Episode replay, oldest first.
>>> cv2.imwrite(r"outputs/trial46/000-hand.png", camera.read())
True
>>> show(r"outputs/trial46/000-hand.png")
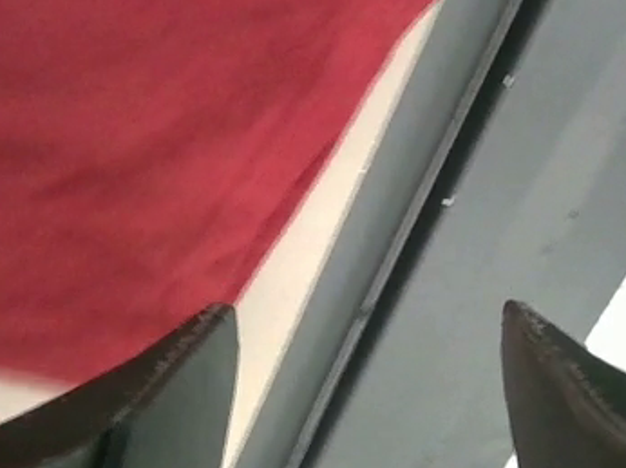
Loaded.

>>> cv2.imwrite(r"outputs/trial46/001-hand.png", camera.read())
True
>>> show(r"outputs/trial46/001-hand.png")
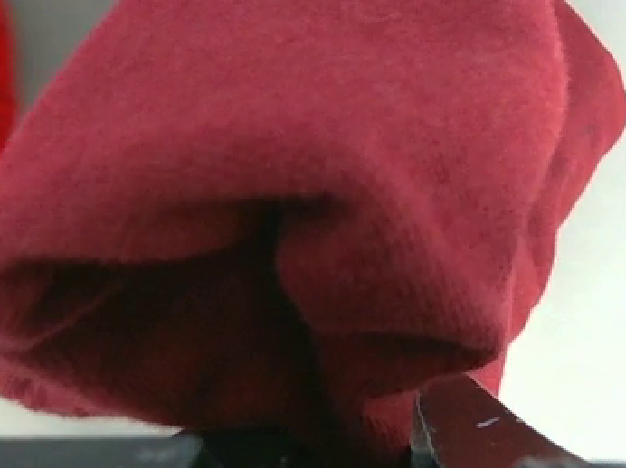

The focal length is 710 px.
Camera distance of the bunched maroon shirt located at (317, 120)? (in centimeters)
Estimated at 8.1 centimeters.
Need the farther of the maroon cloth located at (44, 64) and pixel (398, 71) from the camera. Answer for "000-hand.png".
Pixel (398, 71) is the farther one.
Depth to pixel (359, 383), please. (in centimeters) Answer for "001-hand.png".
Looks like 9.2 centimeters.
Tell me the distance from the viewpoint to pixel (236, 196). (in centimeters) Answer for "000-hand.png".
It's roughly 24.8 centimeters from the lens.
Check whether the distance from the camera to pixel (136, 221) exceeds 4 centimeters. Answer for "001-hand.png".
Yes
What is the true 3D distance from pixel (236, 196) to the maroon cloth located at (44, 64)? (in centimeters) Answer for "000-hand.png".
Around 7.4 centimeters, point to point.
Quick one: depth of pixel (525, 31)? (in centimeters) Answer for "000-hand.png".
25.6 centimeters, roughly.
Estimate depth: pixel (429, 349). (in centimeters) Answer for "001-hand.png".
Looks like 9.0 centimeters.
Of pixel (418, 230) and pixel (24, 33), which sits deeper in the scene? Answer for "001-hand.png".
It would be pixel (24, 33).
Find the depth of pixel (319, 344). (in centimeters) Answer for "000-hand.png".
Roughly 30.2 centimeters from the viewpoint.
